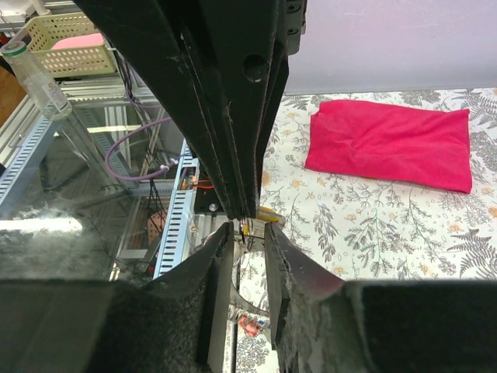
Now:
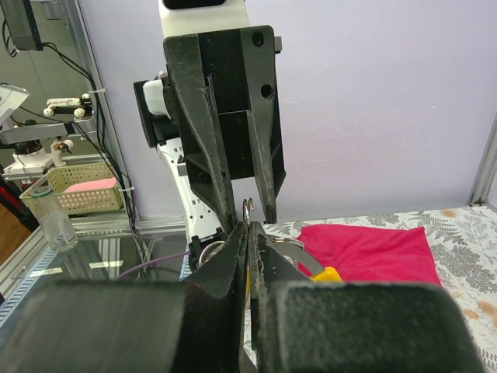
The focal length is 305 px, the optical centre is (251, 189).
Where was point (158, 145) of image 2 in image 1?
out of view
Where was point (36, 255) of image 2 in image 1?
[31, 122]
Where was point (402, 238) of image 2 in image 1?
[439, 122]
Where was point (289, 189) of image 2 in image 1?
[310, 50]
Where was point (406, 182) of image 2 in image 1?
[462, 49]
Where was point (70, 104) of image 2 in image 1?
out of view
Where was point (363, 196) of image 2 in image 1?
[402, 67]
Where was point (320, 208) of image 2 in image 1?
[346, 79]
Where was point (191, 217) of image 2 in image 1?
hidden
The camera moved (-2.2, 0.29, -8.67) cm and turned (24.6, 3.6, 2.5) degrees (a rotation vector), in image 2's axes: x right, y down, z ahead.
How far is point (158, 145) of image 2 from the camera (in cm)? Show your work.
In image 1: out of view, so can't triangulate
Depth: about 55.5 cm
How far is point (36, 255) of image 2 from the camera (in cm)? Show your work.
In image 1: (31, 122)
Lens distortion: small
Corrected for the turn = (31, 122) rotated by (-24.6, -3.6, -2.5) degrees = (-1, 266)
Shift in x = -1 - 36 = -37 px
Pixels from centre = -1 - 251 = -252 px
Depth = (focal length * move right - pixels from centre * move ahead) / shift = (305 * (-2.2) - (-252) * (-8.67)) / (-37) = (-671 - 2184.84) / (-37) = -2855.84 / (-37) = 77.2 cm
